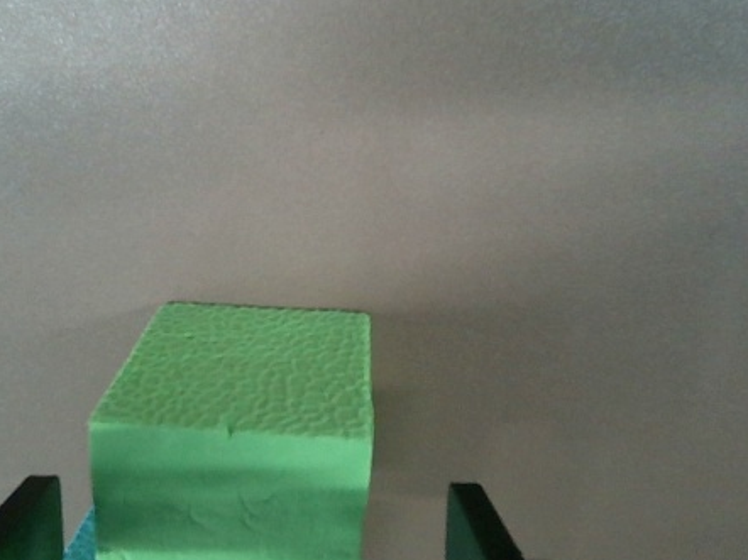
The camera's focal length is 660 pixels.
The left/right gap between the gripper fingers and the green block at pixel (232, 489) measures 0.3 centimeters left.
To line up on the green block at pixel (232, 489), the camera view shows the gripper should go up.
